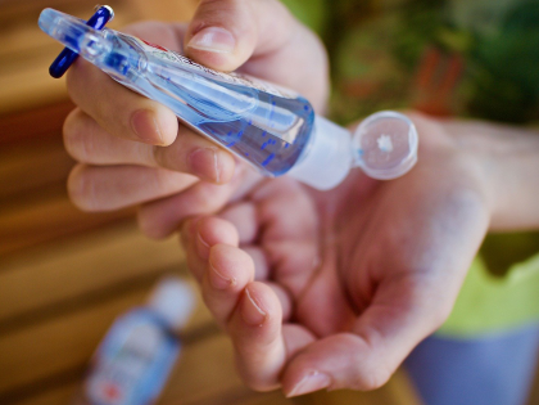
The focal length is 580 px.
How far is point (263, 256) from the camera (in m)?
0.204
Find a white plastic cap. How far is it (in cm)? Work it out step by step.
Location: (325, 157)
Edge pixels: (312, 187), (338, 126)
Apparent size = √((338 - 312)² + (187 - 126)²) = 66 px
Physical size ≈ 2.1 cm
Depth = focal length × physical size / apparent size = 580 × 2.1 / 66 = 18.5 cm
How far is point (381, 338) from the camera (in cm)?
16.3
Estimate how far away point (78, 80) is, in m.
0.160
